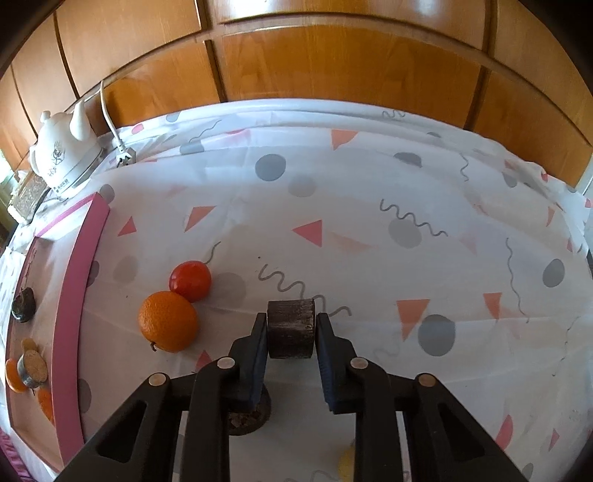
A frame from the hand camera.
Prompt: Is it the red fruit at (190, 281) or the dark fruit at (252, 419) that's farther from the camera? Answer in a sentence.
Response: Measured from the camera, the farther of the red fruit at (190, 281) and the dark fruit at (252, 419) is the red fruit.

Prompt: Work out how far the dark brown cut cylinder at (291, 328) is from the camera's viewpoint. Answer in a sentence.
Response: The z-distance from the camera to the dark brown cut cylinder at (291, 328) is 11.0cm.

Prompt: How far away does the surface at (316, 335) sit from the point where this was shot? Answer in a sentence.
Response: From where the picture was taken, the surface at (316, 335) is about 11.0cm away.

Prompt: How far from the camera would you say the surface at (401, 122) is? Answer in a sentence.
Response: The surface at (401, 122) lies at roughly 24.1cm from the camera.

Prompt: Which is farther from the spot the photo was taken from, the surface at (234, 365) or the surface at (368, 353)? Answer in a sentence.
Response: Measured from the camera, the farther of the surface at (234, 365) and the surface at (368, 353) is the surface at (368, 353).

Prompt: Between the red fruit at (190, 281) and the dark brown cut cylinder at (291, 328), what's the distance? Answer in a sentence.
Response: The direct distance between the red fruit at (190, 281) and the dark brown cut cylinder at (291, 328) works out to 7.3cm.

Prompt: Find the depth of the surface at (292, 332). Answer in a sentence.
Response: The camera is separated from the surface at (292, 332) by 10.9cm.

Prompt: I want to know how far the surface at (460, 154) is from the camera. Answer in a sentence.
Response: Along the camera's viewing axis, the surface at (460, 154) is 16.8cm out.

